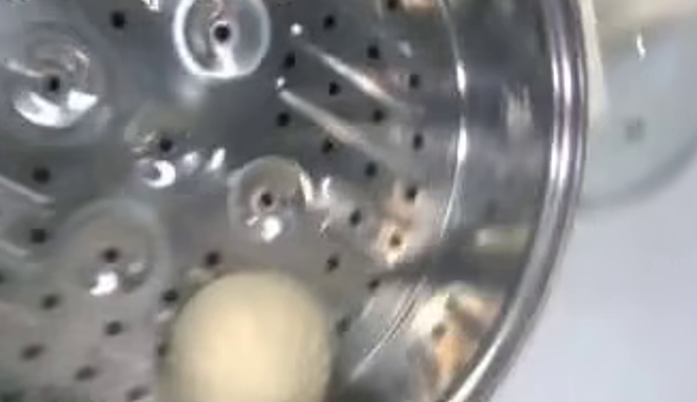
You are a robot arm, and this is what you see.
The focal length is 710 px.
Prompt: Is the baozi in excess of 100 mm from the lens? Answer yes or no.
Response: Yes

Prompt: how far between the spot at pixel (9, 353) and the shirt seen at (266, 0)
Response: I don't see any shirt in this image.

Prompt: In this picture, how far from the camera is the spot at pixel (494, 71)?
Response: Roughly 306 mm from the viewpoint.

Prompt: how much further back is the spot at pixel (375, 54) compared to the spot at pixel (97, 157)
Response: 46 mm behind.

